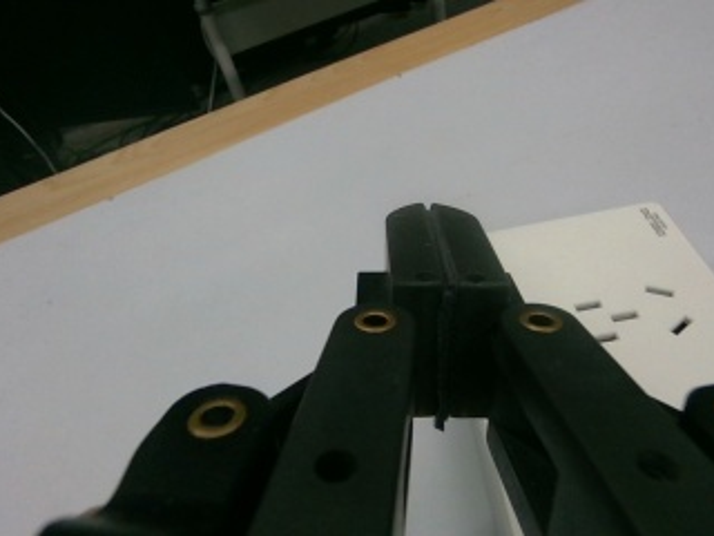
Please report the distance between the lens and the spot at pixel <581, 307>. It's roughly 15.5 centimeters from the lens.
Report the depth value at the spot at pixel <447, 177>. The spot at pixel <447, 177> sits about 25.4 centimeters away.
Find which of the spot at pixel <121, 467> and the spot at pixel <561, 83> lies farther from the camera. The spot at pixel <561, 83> sits farther back.
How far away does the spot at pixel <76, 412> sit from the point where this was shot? The camera is 20.2 centimeters from the spot at pixel <76, 412>.
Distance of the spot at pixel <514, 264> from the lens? Close to 17.2 centimeters.
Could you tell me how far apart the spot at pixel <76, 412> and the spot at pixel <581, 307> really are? I'd say 19.7 centimeters.
